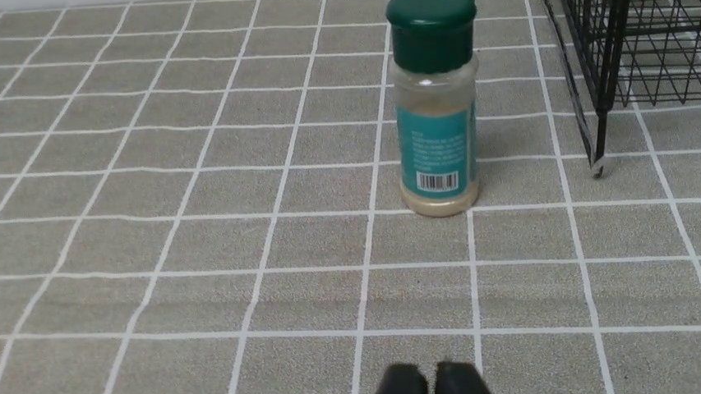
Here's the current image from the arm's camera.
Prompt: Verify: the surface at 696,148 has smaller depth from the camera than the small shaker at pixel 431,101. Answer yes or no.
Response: no

